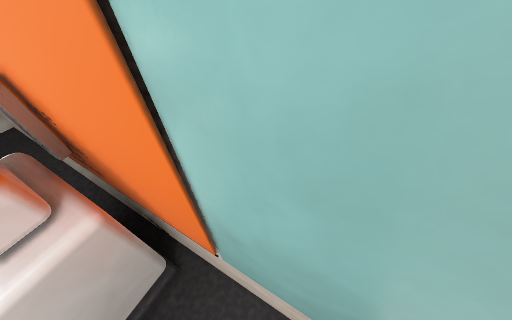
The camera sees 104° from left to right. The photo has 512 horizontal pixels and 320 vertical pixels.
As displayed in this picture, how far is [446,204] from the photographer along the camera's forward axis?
0.717 ft

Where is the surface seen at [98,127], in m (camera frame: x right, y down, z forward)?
(-0.485, -0.100, 0.624)

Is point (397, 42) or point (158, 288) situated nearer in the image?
point (397, 42)

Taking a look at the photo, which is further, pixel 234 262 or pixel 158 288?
pixel 158 288

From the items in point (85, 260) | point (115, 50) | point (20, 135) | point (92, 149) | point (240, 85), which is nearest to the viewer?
point (240, 85)

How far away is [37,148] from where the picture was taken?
2835mm

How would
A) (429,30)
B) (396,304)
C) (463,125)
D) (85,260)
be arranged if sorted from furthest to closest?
(85,260) > (396,304) > (463,125) > (429,30)

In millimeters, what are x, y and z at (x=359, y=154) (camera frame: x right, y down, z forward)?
(119, -6, 232)

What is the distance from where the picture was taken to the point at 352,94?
0.191 m

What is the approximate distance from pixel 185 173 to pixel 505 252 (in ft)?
1.929

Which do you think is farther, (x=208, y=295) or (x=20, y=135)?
(x=20, y=135)

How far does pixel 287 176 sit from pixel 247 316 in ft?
6.023

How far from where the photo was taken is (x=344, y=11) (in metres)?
0.153

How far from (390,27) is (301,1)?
0.070 metres

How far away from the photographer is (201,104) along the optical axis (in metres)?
0.320

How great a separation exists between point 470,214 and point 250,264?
88.5 centimetres

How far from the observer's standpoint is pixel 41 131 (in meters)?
0.999

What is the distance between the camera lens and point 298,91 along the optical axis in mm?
218

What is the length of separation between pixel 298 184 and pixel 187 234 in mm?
1035

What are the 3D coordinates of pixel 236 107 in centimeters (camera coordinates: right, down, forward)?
(-2.7, -7.4, 28.4)

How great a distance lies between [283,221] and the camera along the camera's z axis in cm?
45.4

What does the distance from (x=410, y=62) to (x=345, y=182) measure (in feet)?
0.522

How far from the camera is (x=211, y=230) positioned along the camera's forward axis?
883 mm
